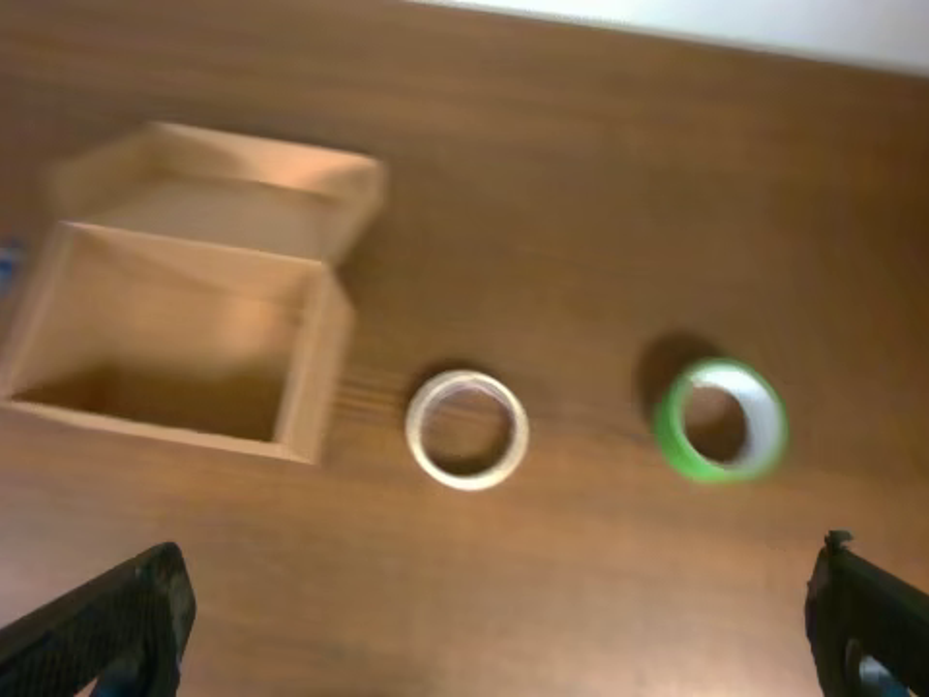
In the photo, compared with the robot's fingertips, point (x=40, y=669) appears lower.
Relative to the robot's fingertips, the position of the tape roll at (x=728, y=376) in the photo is higher.
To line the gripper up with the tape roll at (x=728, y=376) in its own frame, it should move 0.179 meters right and 0.159 meters down.
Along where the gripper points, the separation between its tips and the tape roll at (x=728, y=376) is 0.377 meters.
